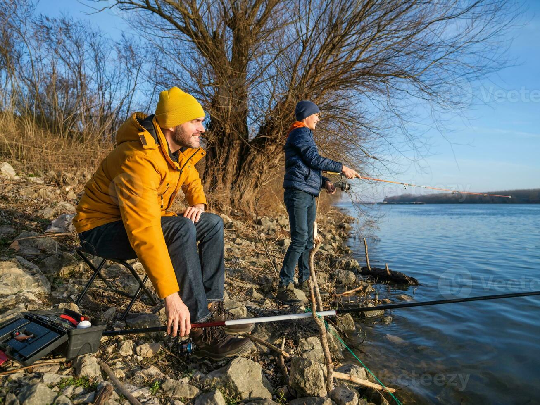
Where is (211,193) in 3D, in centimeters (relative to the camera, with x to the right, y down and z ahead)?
(-131, -20, 823)

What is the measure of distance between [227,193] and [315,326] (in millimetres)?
5881

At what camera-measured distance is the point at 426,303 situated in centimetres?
261

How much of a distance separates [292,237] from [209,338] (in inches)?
72.2

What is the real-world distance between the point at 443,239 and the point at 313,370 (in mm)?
10569

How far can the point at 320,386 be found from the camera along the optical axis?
7.11ft

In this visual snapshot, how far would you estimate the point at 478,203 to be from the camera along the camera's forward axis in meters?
57.3

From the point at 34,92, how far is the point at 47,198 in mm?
3639

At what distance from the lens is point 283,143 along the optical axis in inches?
337

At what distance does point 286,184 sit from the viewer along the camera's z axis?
3.95 m

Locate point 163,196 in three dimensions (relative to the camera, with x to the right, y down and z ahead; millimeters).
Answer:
(-762, -43, 2636)

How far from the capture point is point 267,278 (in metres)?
4.39

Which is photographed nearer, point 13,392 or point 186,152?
point 13,392

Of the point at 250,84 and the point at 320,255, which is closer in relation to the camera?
the point at 320,255

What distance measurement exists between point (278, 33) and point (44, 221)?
6.01 metres

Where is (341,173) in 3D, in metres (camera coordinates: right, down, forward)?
(0.80, -0.32, 4.13)

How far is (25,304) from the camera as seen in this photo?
8.42ft

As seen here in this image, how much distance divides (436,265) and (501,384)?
15.2 ft

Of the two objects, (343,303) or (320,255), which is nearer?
(343,303)

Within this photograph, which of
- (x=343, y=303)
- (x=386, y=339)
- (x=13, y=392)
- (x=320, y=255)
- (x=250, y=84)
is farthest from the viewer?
(x=250, y=84)

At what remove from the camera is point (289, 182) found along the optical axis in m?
3.91

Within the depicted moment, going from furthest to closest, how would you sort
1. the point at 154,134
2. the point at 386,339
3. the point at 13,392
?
the point at 386,339, the point at 154,134, the point at 13,392

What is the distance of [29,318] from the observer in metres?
2.16
